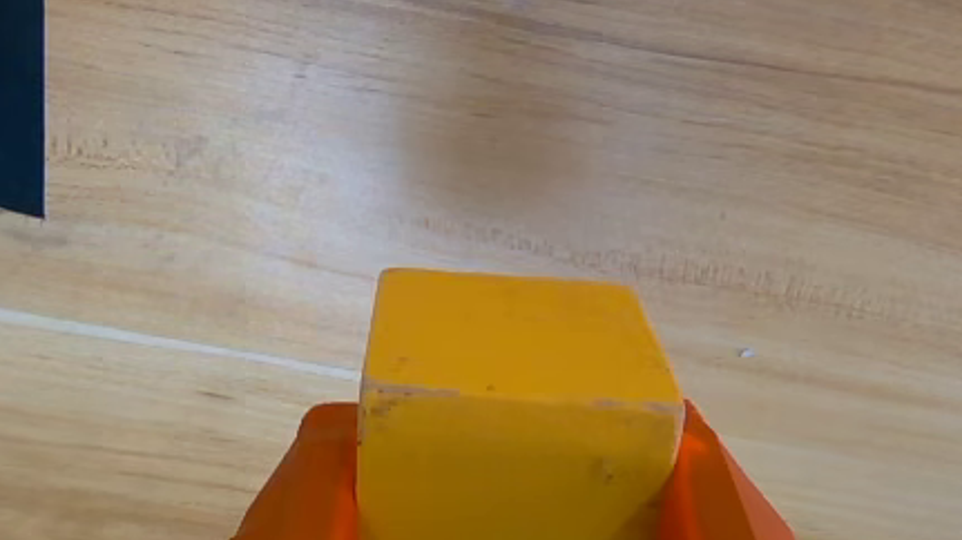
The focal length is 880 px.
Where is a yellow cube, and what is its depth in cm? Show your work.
Location: (521, 402)
Edge pixels: (360, 443), (670, 465)
Apparent span = sqrt((670 - 360)**2 + (465 - 443)**2) = 311 px
Physical span ~ 4.1 cm
Depth = focal length * physical span / apparent span = 880 * 4.1 / 311 = 11.6 cm
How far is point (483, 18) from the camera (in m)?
0.199
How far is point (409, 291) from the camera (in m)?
0.133
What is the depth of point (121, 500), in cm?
26.0
